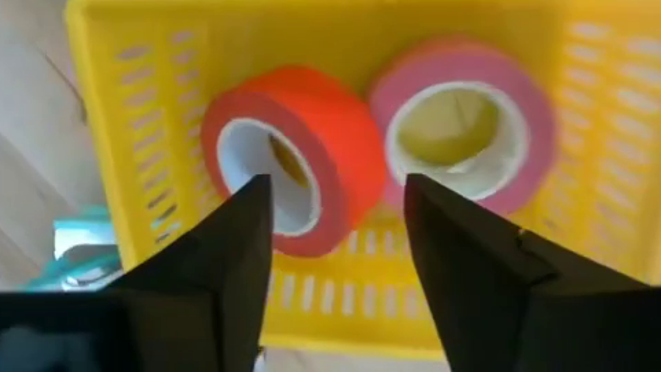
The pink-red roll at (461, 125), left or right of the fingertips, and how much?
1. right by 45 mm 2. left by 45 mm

1. right by 45 mm

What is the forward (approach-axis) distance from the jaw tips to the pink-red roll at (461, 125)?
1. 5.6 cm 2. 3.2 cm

1. 5.6 cm

